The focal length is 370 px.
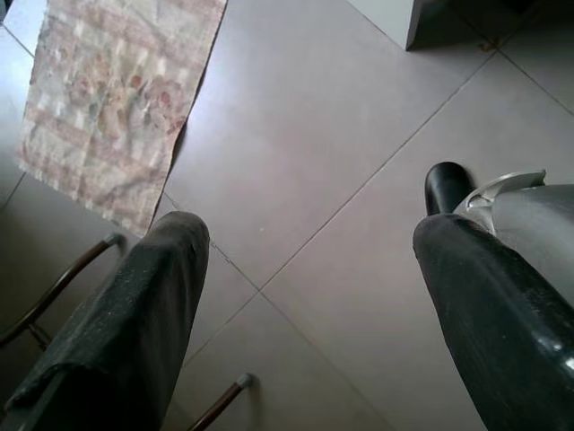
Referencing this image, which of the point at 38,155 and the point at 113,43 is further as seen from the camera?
the point at 38,155

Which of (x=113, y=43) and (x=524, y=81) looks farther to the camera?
(x=113, y=43)

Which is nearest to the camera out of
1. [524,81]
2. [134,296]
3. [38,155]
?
[134,296]

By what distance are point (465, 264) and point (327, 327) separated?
659 millimetres

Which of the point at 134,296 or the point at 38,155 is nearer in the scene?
the point at 134,296

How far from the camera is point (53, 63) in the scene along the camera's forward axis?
2.521 feet

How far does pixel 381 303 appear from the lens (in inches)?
26.12

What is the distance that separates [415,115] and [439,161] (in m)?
0.09

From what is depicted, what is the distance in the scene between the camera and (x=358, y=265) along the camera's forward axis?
0.66 metres

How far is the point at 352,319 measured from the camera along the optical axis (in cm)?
68.4

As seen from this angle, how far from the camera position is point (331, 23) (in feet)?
2.00

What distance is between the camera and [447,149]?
0.59 m

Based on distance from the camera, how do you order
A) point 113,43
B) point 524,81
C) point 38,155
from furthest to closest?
point 38,155
point 113,43
point 524,81

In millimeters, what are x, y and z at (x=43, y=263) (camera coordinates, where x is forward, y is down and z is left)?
(865, 118, 599)

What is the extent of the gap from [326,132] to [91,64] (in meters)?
0.51

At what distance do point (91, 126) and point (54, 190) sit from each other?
0.18 m

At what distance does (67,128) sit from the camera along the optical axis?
78.3 cm

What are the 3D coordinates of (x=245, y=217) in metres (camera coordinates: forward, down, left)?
(0.708, 0.006, 0.092)

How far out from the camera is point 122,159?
2.483 ft

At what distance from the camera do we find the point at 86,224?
0.81 metres

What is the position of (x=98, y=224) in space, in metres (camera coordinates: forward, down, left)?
(0.804, 0.021, 0.433)

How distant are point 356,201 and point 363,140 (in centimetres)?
10.7

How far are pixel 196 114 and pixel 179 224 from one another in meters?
0.66
